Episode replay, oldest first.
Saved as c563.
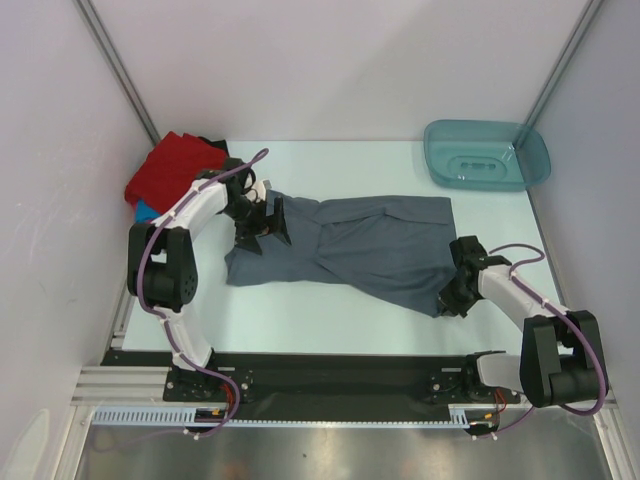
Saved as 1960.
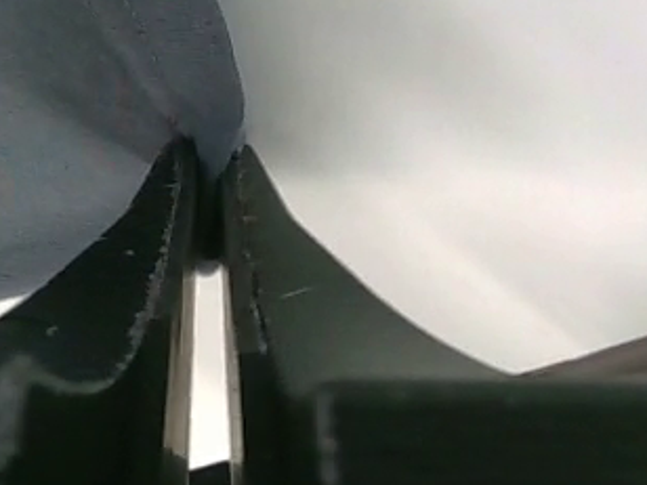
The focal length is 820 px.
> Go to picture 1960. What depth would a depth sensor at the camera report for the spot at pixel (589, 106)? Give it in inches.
5.4 inches
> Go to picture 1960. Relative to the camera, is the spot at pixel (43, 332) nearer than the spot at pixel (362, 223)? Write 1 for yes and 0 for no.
1
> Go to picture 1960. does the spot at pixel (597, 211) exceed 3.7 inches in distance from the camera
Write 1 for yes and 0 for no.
1
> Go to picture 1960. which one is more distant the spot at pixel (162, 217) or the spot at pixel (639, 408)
the spot at pixel (162, 217)
